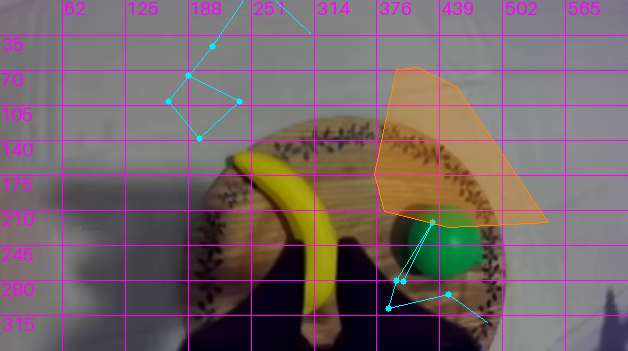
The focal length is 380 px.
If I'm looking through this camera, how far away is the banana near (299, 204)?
30.6 centimetres

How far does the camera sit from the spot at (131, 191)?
32.1 centimetres

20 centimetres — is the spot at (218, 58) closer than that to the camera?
no

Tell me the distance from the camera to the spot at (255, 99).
36.4 centimetres

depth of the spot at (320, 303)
30.6 centimetres

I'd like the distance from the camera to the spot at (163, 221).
32.2 centimetres

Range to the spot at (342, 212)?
35.5 centimetres

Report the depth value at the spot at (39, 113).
31.2 centimetres

